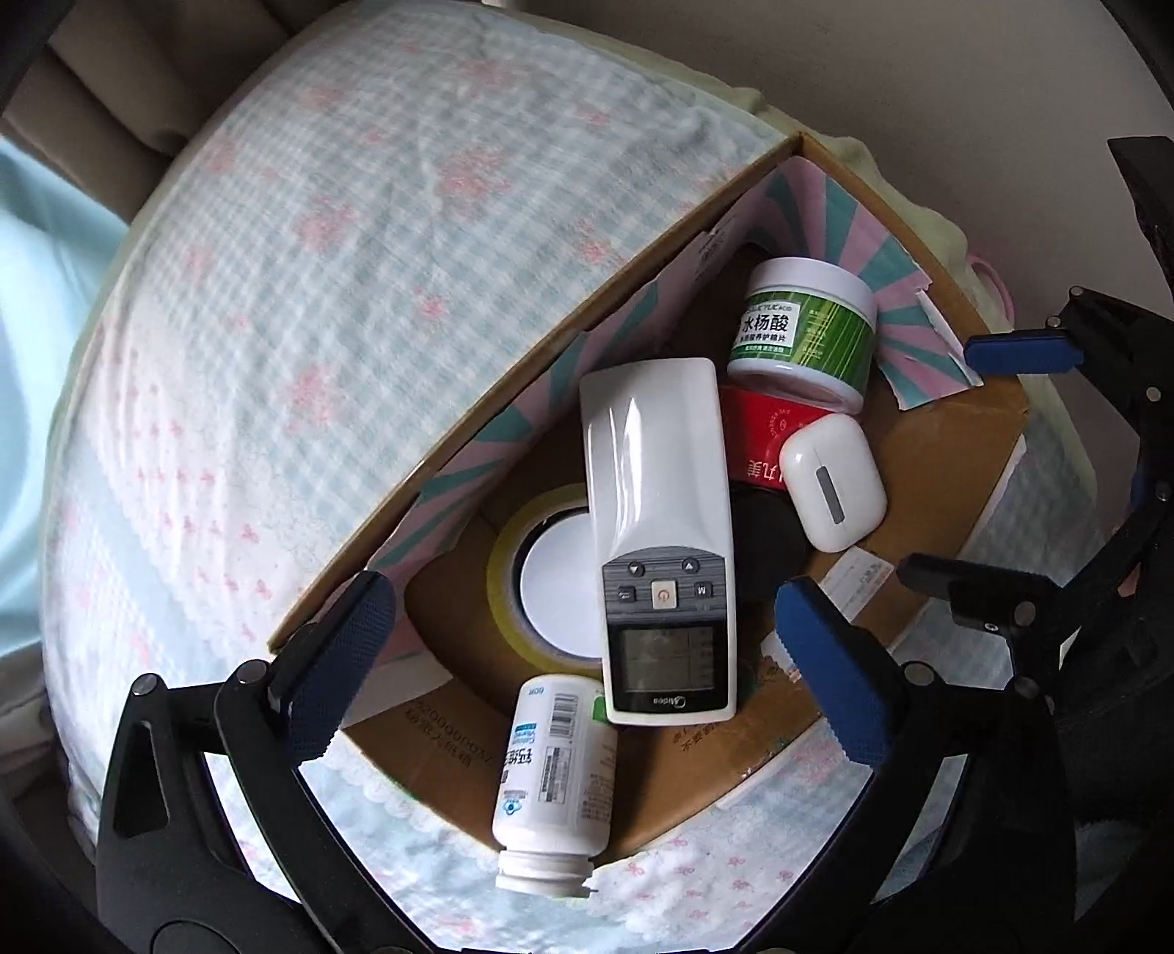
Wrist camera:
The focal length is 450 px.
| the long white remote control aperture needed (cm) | 5 |
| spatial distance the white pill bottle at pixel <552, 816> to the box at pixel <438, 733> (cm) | 7 |
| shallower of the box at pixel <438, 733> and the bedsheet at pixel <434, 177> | box |
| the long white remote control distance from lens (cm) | 17 |
